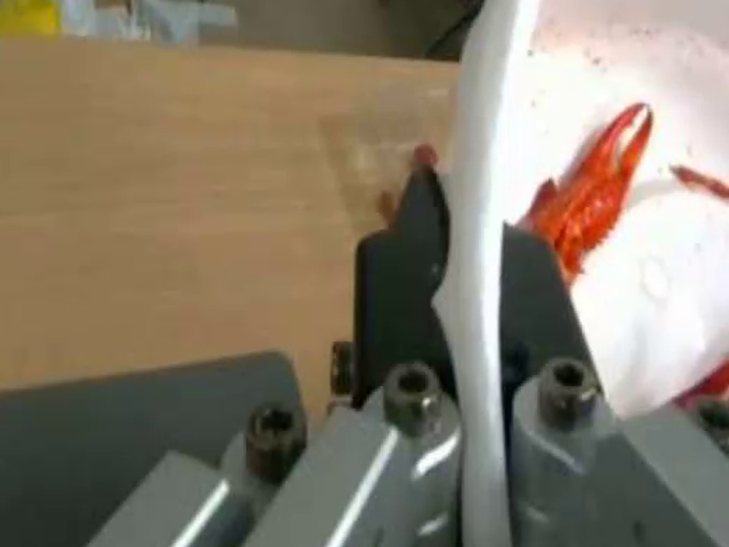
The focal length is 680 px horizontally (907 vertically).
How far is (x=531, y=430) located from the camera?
0.319 feet

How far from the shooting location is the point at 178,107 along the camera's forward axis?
2.021 ft

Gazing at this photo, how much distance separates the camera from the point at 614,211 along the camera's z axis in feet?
0.661

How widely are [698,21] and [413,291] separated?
0.487 ft

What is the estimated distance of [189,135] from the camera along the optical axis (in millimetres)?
603

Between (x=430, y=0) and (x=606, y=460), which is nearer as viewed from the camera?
(x=606, y=460)

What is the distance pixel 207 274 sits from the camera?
0.543m

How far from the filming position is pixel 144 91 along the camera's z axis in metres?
0.610

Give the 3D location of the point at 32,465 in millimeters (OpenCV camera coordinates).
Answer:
(-204, 88, 428)

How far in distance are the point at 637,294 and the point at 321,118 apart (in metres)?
0.510

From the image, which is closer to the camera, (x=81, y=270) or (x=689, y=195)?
(x=689, y=195)

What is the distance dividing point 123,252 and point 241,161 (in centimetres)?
13.3

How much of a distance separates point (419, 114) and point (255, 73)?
183 millimetres

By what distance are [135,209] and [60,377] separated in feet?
0.412

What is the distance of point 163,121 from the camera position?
601 millimetres

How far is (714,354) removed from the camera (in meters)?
0.204

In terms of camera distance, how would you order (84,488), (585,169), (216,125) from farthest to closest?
(216,125)
(84,488)
(585,169)

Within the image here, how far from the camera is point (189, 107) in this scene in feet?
2.035

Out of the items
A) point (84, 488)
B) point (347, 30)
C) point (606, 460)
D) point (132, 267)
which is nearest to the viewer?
point (606, 460)

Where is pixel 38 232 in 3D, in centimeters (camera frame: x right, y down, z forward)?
(-23.9, -2.3, 50.5)

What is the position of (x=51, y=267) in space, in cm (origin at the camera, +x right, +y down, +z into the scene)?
(-22.5, -0.3, 49.5)

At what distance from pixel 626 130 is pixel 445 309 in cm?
11.9

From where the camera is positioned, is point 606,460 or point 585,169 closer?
point 606,460
